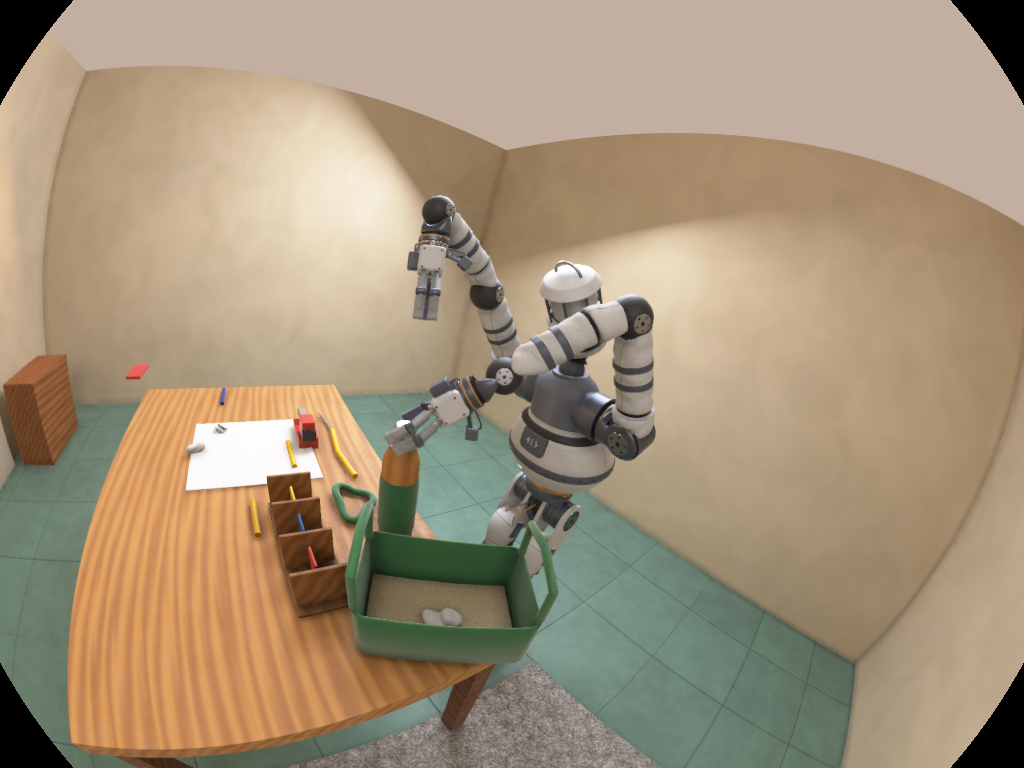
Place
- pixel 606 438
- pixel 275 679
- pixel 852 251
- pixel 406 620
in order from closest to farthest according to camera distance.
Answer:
pixel 275 679
pixel 406 620
pixel 606 438
pixel 852 251

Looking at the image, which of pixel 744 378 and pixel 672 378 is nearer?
pixel 744 378

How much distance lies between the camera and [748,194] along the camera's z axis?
5.031 ft

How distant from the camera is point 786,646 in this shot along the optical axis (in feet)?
3.76

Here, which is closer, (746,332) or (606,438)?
(606,438)

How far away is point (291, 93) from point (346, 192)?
3.394ft

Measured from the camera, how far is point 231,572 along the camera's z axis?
0.47 m

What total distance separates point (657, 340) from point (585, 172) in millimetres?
1483

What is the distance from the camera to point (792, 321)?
1443 mm

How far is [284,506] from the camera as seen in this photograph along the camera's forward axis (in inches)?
23.24

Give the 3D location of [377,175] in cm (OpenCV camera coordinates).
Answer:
(-113.5, -175.9, 245.6)

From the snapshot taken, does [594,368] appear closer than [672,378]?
No

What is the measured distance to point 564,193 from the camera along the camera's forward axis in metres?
2.58

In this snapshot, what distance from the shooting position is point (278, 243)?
85.59 inches

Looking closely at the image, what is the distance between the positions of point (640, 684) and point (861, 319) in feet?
6.64

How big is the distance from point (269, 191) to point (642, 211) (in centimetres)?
276.1

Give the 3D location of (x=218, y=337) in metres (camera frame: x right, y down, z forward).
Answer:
(-2.336, -0.370, 2.096)

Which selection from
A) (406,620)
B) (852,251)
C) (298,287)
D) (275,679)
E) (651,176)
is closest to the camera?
(275,679)

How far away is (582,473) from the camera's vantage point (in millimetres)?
881

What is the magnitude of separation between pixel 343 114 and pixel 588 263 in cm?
235.8

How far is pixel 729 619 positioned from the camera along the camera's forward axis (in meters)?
1.40

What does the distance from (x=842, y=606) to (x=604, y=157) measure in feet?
11.35

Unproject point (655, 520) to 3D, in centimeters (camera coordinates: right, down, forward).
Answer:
(95.6, 90.9, 208.8)
